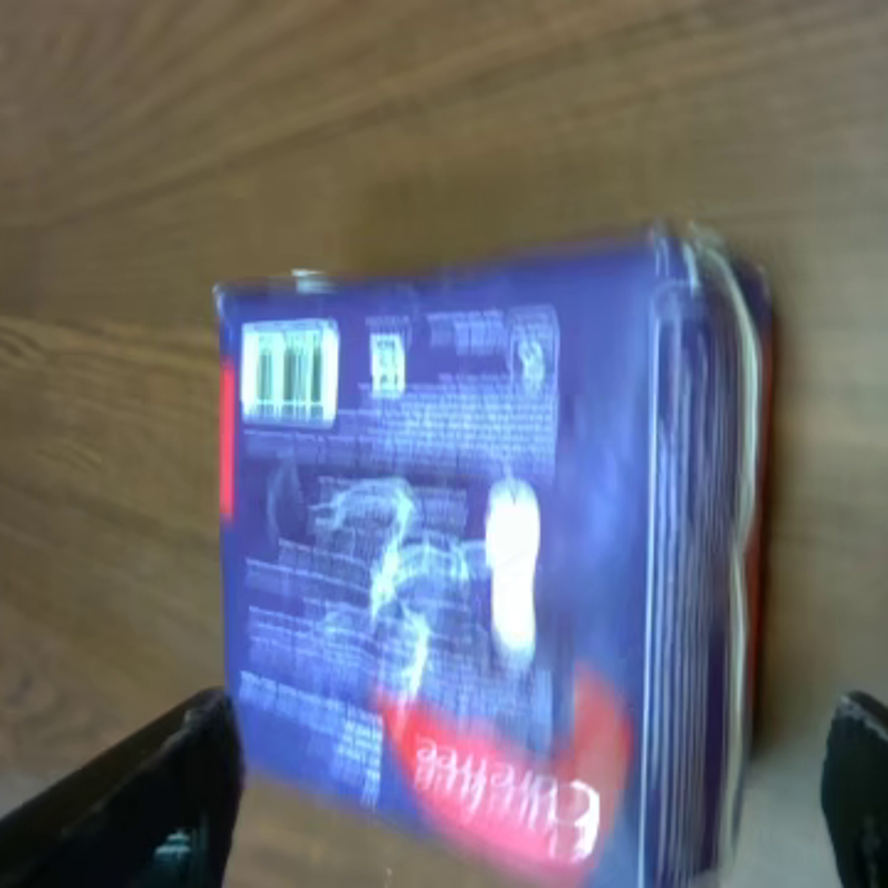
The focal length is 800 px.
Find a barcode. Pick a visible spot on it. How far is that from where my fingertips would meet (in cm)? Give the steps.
Where the fingertips would meet: pixel (526, 734), depth ~ 9.5 cm
Barcode: pixel (292, 349), depth ~ 17.8 cm
Forward = object depth - fingertip depth = 17.8 - 9.5 = 8.3 cm
Right of the fingertips ~ -5.2 cm
Down from the fingertips ~ -5.5 cm
Straight-line distance = sqrt(forward**2 + right**2 + down**2) = sqrt(8.3**2 + (-5.2)**2 + (-5.5)**2) = 11.2 cm
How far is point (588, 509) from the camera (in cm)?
14.0
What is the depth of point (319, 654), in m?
0.177
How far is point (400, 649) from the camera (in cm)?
16.4
